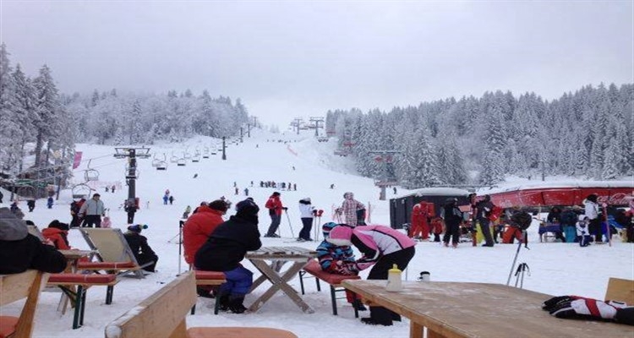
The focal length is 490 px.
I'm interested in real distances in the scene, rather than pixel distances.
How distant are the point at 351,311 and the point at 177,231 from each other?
564 inches

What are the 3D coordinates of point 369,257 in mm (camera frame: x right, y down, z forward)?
(617, 1031, 5773)

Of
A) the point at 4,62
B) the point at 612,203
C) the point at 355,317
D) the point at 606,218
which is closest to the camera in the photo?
the point at 355,317

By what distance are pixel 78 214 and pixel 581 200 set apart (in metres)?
26.6

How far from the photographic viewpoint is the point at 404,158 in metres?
75.9

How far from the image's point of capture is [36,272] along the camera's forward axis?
317 centimetres

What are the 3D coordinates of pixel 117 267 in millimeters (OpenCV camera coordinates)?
(-2947, 1458, 7324)

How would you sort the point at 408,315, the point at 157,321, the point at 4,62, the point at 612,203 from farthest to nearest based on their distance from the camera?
the point at 4,62 → the point at 612,203 → the point at 408,315 → the point at 157,321

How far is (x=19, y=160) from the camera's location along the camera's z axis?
40.4 meters

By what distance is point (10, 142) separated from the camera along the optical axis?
127 feet

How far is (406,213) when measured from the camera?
24.0 metres

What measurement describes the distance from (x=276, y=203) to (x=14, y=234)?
46.0 ft

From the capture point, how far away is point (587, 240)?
14.7 metres

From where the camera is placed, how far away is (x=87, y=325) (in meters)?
5.35

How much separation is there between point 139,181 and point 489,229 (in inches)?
1543

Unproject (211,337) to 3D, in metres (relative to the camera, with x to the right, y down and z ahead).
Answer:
(-0.60, 0.95, 2.80)

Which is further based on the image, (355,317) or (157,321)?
(355,317)

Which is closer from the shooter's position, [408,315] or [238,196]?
[408,315]

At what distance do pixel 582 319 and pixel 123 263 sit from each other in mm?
6764

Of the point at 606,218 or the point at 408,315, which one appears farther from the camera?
the point at 606,218

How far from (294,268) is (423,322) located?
13.6ft

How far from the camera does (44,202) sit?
37.8 m

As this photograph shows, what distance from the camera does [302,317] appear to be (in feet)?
19.6
